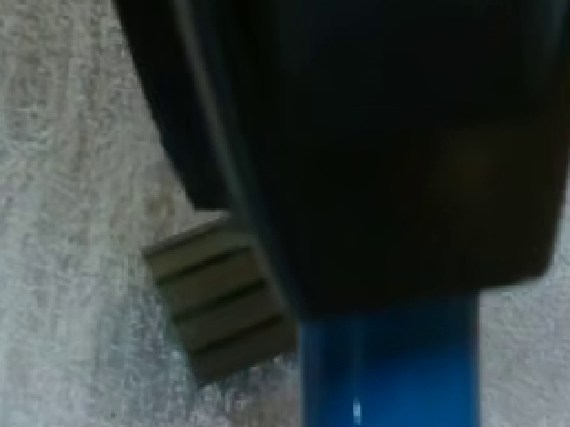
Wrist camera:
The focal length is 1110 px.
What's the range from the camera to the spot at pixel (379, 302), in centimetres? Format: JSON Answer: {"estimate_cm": 7.5}
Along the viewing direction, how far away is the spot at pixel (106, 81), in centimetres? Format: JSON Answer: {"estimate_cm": 35.2}
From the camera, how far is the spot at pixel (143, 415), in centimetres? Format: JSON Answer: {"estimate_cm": 30.3}
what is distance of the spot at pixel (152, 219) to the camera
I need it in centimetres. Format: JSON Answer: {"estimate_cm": 33.0}
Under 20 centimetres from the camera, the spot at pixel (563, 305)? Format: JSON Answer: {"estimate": false}
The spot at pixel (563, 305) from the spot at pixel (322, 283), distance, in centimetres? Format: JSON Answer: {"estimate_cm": 25.2}
